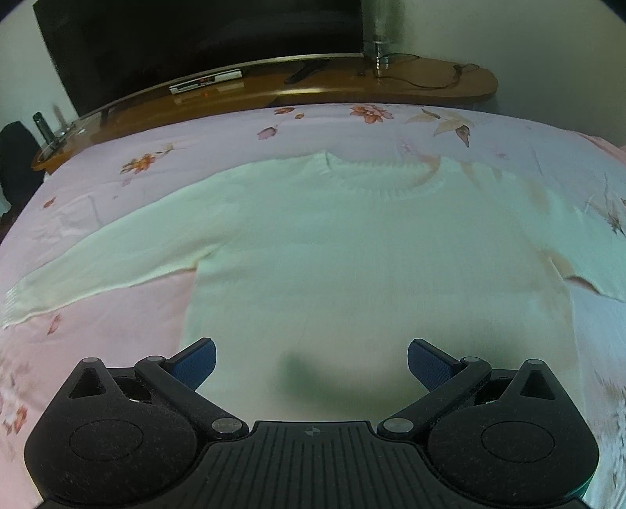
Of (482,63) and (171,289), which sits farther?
(482,63)

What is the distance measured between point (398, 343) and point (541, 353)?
13.8cm

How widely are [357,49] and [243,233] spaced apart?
0.77m

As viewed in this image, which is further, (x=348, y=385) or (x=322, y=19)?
(x=322, y=19)

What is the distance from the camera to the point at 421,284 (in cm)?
24.4

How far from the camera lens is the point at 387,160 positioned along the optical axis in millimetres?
352

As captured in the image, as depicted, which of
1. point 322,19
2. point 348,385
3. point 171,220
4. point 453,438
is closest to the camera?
point 453,438

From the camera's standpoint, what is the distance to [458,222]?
11.00 inches

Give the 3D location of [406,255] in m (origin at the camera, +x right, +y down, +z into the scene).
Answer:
(0.087, -0.014, 0.262)

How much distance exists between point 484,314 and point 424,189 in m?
0.16

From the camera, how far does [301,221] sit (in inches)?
11.68

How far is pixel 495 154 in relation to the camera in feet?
1.16

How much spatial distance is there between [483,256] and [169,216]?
359 millimetres

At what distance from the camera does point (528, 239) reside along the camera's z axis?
25.7 centimetres

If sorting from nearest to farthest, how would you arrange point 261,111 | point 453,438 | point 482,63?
1. point 453,438
2. point 261,111
3. point 482,63

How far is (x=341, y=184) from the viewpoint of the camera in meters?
0.33

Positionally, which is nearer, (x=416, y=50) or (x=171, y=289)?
(x=171, y=289)

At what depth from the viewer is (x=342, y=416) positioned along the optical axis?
0.624 ft

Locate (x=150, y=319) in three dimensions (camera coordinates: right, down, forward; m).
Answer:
(-0.159, 0.047, 0.250)

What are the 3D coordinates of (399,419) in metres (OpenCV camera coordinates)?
(0.022, 0.037, 0.064)

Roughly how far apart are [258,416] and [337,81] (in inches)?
33.14

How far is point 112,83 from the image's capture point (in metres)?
0.74

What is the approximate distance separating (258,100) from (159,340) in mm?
731
